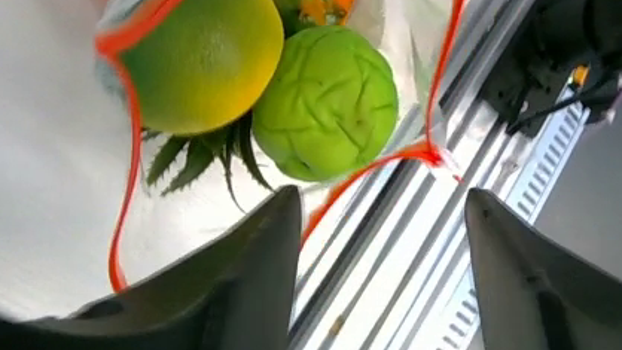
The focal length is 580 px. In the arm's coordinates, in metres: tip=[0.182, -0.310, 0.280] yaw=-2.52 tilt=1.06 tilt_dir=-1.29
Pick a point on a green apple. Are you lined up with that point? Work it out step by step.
Green apple: at (322, 103)
Spot straight below the gripper: (184, 188)
Gap right in the image ~ 0.027 m
Gap up in the image ~ 0.039 m
Image right, in the arm's axes = (cos(yaw), sin(yaw)) = (cos(-2.52), sin(-2.52)) = (-0.813, -0.582)
Image up, in the arm's axes = (-sin(yaw), cos(yaw)) = (0.582, -0.813)
Move = gap right * image right + gap up * image up = 0.027 * (-0.813, -0.582) + 0.039 * (0.582, -0.813) = (0.001, -0.047) m
New position = tip + move = (0.182, -0.310) + (0.001, -0.047) = (0.183, -0.357) m
Length of the move = sqrt(0.001**2 + (-0.047)**2) = 0.047 m
Lined up (within 0.02 m)? 0.047 >= 0.02, so no
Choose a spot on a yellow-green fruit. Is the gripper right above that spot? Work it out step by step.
Yellow-green fruit: at (200, 46)
Spot straight below the gripper: (184, 188)
Gap right in the image ~ -0.028 m, ignoring height (the point only appears right of the landing spot because of the viewpoint)
Gap up in the image ~ 0.057 m
Image right, in the arm's axes = (cos(yaw), sin(yaw)) = (cos(-2.52), sin(-2.52)) = (-0.813, -0.582)
Image up, in the arm's axes = (-sin(yaw), cos(yaw)) = (0.582, -0.813)
Move = gap right * image right + gap up * image up = -0.028 * (-0.813, -0.582) + 0.057 * (0.582, -0.813) = (0.056, -0.030) m
New position = tip + move = (0.182, -0.310) + (0.056, -0.030) = (0.238, -0.340) m
Length of the move = sqrt(0.056**2 + (-0.030)**2) = 0.064 m
Lined up (within 0.02 m)? 0.064 >= 0.02, so no
